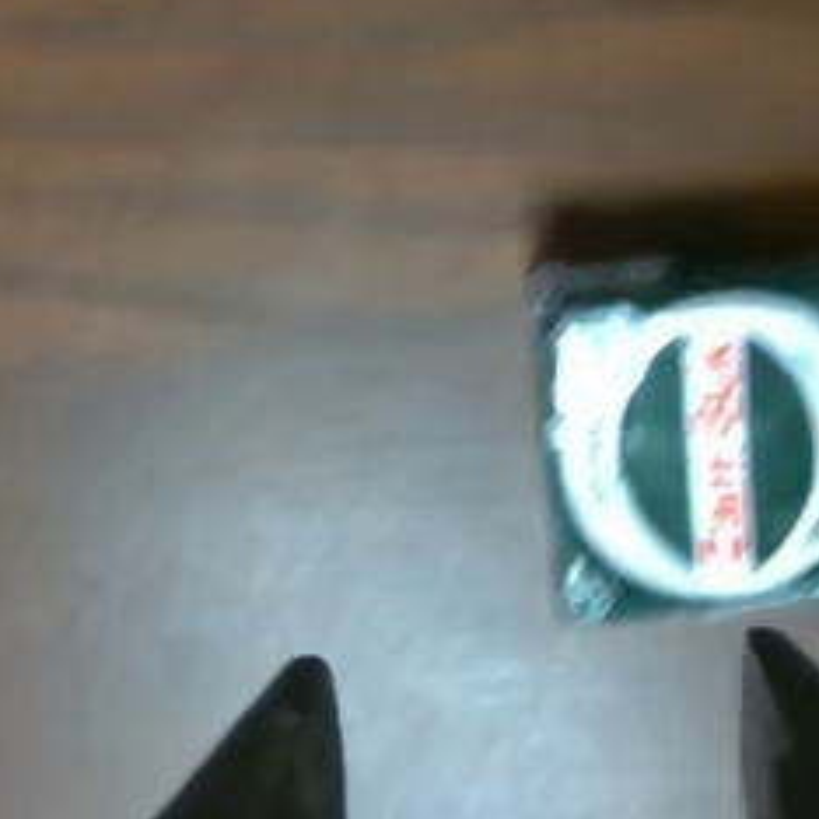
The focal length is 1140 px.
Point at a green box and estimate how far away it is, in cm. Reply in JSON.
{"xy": [715, 362], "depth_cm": 19.5}
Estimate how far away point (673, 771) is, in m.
0.243
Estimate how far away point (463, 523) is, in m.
0.228
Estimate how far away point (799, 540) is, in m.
0.203
